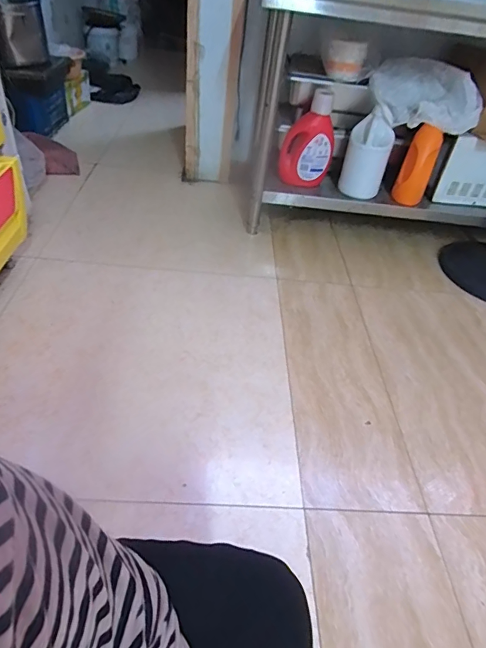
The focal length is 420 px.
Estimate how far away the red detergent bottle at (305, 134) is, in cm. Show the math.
Endpoints: (318, 88), (299, 187)
Physical span ≈ 36.7 cm
Span in the image = sqrt((318 - 299)^2 + (187 - 88)^2) = 101 px
Distance from the camera = focal length * physical span / span in the image = 420 * 36.7 / 101 = 152.6 cm
